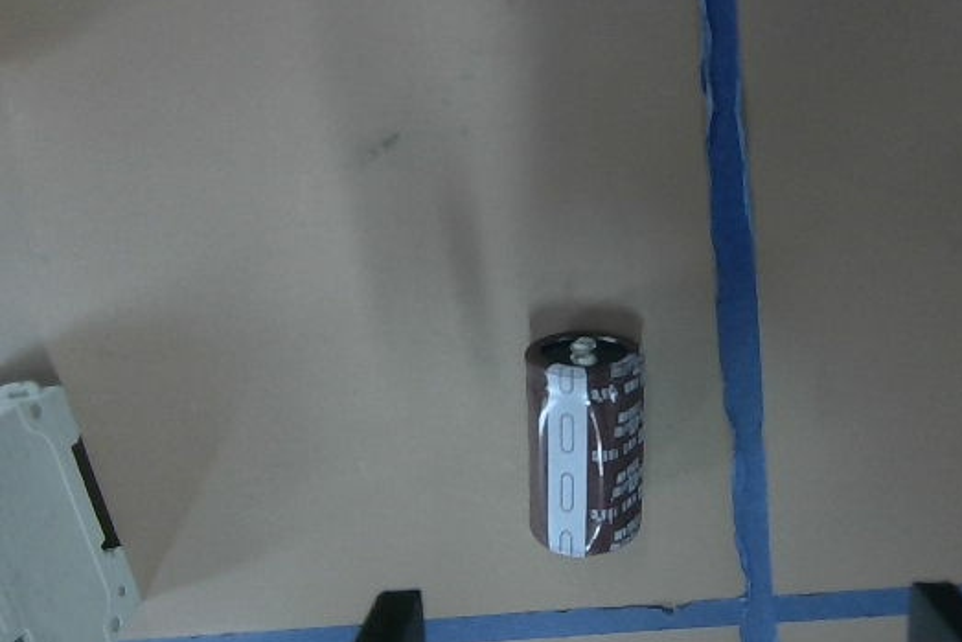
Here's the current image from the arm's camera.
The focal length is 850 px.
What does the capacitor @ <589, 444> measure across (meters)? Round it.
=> ~0.03 meters
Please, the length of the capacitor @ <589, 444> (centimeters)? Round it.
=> ~6 centimeters
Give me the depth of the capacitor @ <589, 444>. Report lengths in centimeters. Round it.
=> ~21 centimeters
